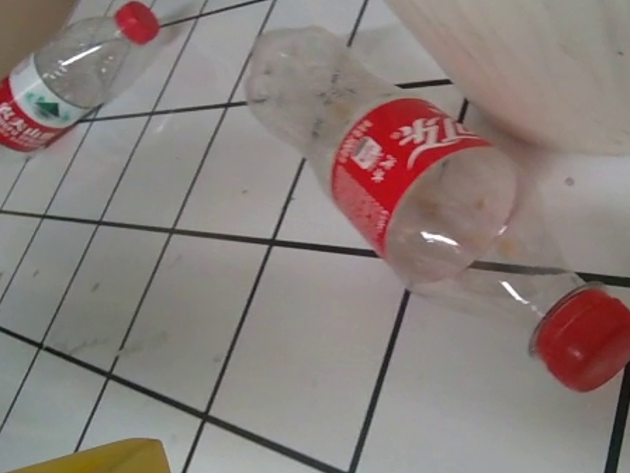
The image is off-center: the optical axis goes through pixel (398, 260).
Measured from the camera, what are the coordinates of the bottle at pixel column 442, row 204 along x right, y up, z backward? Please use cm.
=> [1.5, 2.0, -19.8]
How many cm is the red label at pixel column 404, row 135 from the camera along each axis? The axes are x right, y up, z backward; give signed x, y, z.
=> [0.2, 4.6, -20.5]
